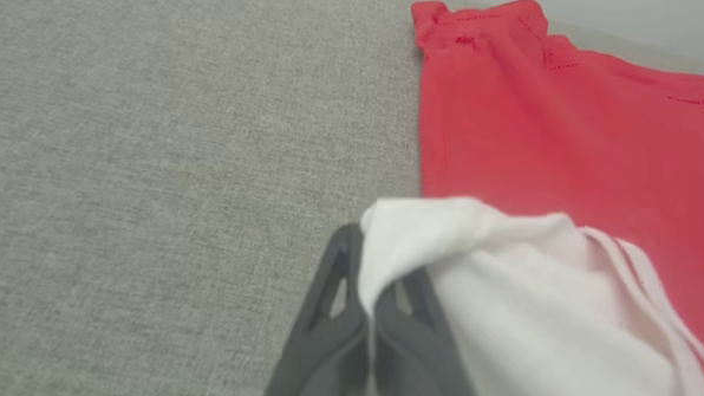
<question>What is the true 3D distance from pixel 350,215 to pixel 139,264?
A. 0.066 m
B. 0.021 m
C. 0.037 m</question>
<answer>A.</answer>
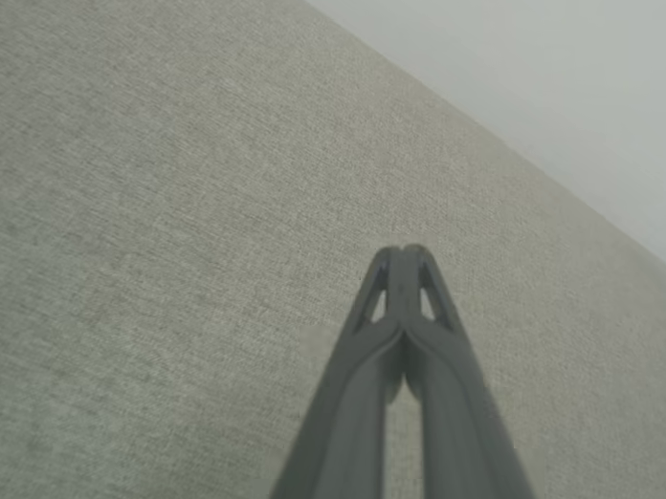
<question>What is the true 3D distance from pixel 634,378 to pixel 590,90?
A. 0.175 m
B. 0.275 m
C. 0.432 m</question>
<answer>C.</answer>
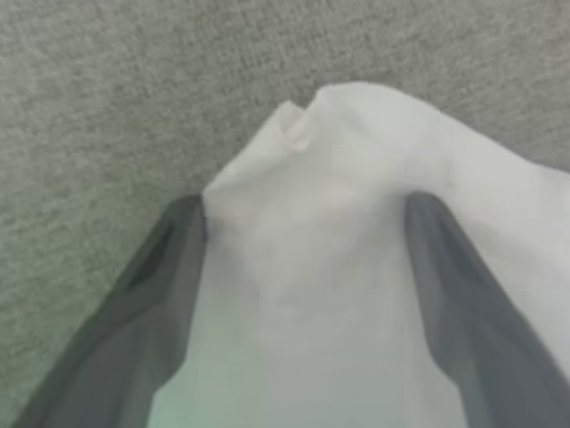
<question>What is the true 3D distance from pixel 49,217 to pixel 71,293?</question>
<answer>0.014 m</answer>
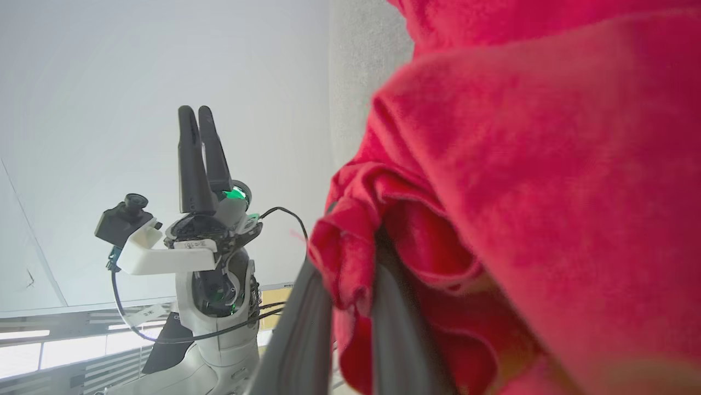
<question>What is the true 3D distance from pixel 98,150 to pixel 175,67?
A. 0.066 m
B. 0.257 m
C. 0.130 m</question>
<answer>B.</answer>
